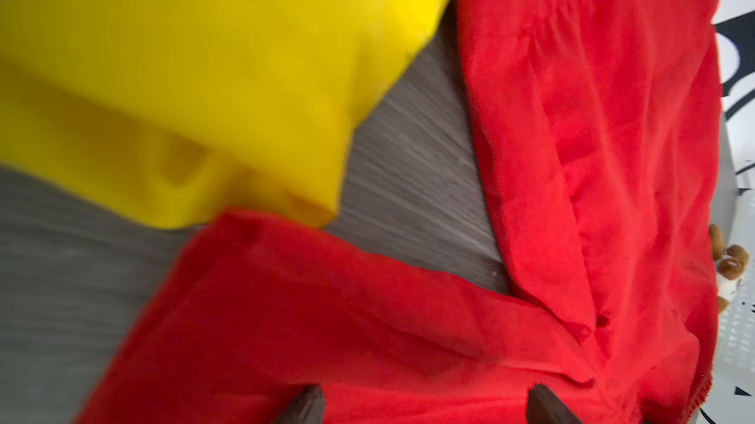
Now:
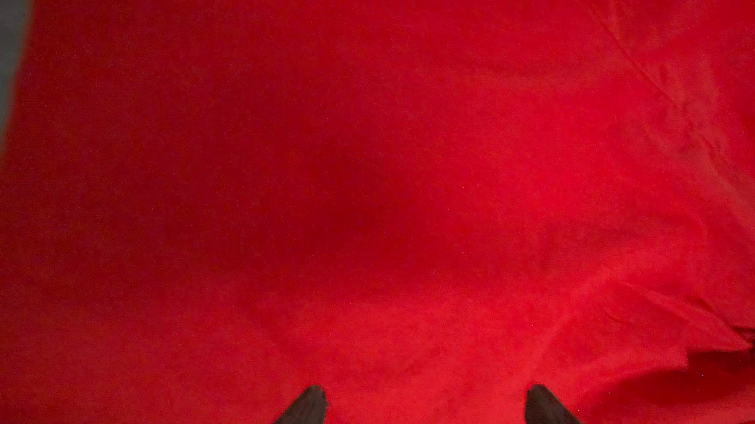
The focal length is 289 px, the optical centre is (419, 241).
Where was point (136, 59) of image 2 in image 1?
out of view
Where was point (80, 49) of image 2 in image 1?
out of view
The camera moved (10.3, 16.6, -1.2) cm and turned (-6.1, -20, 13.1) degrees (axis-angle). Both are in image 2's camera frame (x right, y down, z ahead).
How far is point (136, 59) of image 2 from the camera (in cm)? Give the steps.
In image 1: out of view, so can't triangulate
Estimated depth ≈ 11.7 cm
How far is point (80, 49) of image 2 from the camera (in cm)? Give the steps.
In image 1: out of view, so can't triangulate
Estimated depth ≈ 11.2 cm
